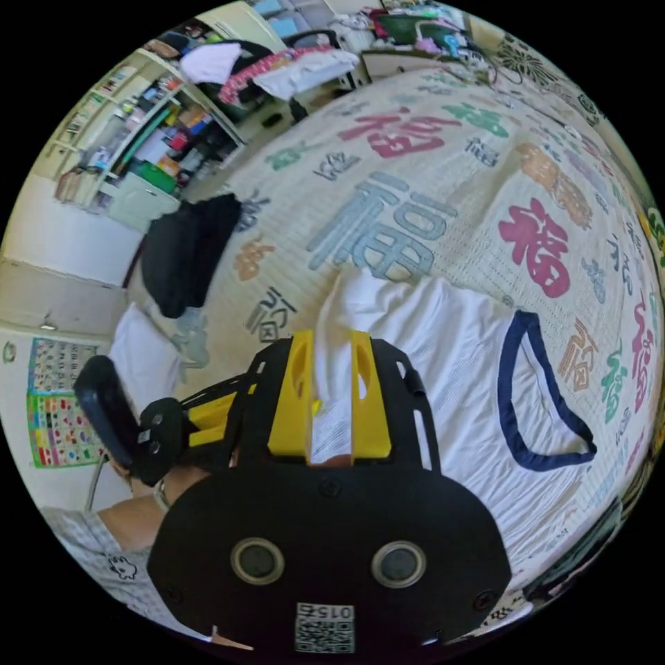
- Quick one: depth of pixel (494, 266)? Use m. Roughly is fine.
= 0.15
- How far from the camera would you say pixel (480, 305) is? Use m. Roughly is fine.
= 0.16
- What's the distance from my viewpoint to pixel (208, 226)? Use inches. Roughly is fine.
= 9
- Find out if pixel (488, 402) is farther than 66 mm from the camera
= Yep.
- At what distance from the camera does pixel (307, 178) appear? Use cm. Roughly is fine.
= 23
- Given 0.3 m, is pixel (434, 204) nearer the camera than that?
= Yep.
